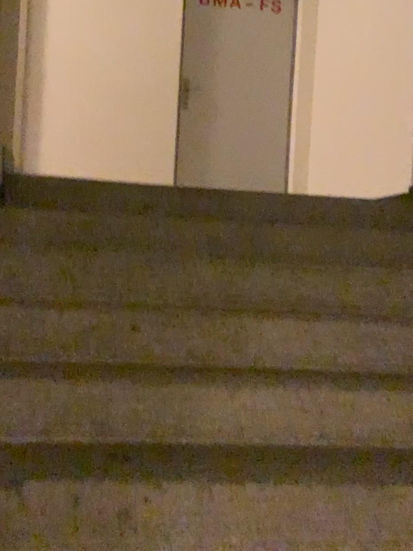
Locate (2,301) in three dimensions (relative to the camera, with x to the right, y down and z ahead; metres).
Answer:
(-0.64, 0.08, 2.24)

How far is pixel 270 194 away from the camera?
330cm

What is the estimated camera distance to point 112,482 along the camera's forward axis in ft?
5.25

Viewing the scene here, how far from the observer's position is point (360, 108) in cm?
446

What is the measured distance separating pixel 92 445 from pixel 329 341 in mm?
880

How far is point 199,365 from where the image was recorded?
2.14 meters

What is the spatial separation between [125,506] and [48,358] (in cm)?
61

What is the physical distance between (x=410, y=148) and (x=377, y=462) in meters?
2.26

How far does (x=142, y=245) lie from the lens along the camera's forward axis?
271cm

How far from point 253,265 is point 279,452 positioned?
982 millimetres

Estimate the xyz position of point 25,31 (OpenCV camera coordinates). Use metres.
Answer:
(-0.79, -1.07, 3.08)

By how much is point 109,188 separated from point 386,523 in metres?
1.78

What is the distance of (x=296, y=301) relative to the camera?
8.14 ft

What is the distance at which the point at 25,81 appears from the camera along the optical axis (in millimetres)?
3253

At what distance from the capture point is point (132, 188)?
295 cm

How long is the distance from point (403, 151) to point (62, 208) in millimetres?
2157

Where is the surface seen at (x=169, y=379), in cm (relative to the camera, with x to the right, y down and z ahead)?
(-11, 30, 208)

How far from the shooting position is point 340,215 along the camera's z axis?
124 inches
